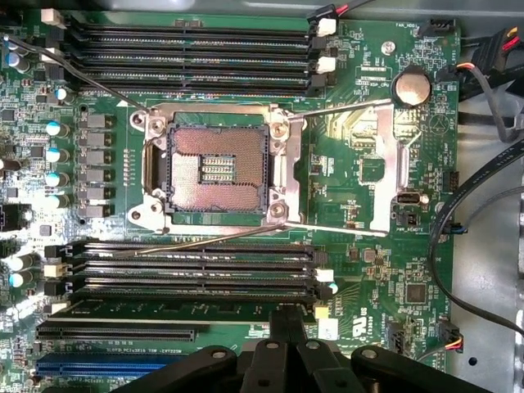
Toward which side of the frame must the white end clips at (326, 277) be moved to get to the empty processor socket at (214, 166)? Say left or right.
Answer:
left
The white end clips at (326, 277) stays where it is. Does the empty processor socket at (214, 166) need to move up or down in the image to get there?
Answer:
down
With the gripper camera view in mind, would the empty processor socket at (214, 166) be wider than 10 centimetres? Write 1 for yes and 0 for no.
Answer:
0
